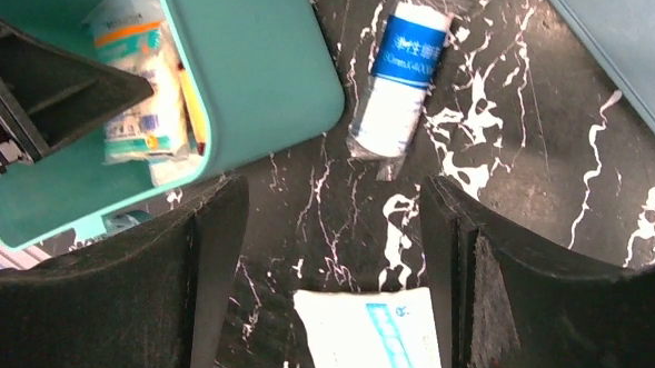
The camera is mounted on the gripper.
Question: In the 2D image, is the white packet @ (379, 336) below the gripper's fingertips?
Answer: Yes.

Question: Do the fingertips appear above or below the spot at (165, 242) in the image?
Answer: In the image, the fingertips are above the spot at (165, 242).

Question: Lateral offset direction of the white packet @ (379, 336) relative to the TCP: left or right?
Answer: I'd say right.

